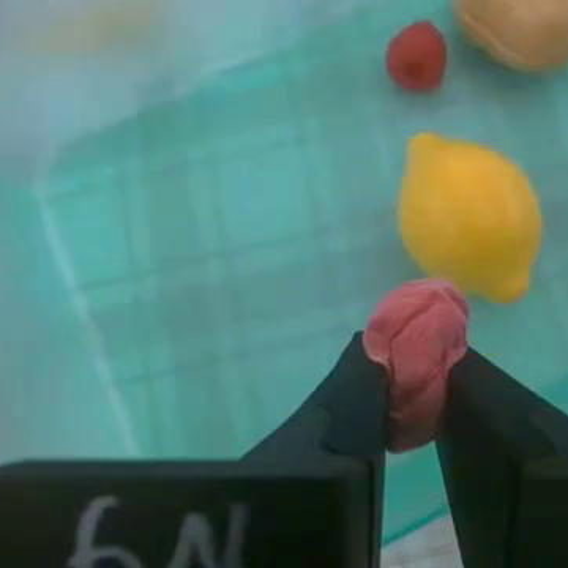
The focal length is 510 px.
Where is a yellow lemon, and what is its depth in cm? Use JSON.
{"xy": [469, 213], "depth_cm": 15.4}
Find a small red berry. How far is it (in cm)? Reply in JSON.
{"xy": [417, 54], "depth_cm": 19.0}
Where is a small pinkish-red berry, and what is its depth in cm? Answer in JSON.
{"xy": [417, 351], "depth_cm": 8.7}
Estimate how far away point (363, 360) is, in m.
0.090
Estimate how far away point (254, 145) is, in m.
0.206
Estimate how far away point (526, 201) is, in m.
0.154
